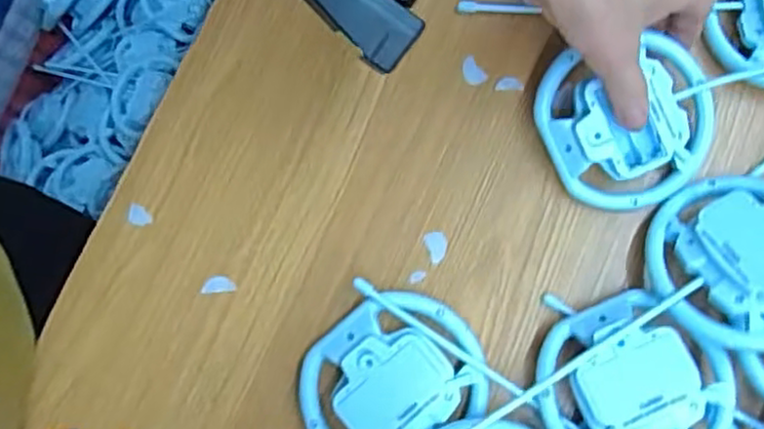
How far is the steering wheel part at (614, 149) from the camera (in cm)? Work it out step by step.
Edges: (532, 120), (715, 120)
Physical size: about 10.7 cm
Size in the image = 715 - 532 = 183 px
Focal length: about 690 px
Distance from the camera = focal length * physical size / size in the image = 690 * 10.7 / 183 = 40.3 cm
